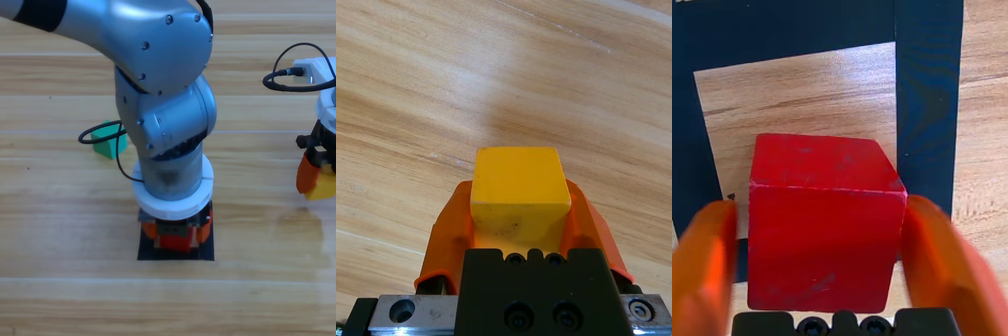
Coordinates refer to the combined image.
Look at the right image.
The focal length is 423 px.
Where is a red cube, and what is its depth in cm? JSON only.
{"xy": [823, 231], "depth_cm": 11.0}
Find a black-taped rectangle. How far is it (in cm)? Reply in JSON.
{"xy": [802, 20], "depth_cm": 12.4}
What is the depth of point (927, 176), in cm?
14.7
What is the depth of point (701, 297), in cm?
9.8
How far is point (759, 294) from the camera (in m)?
0.119
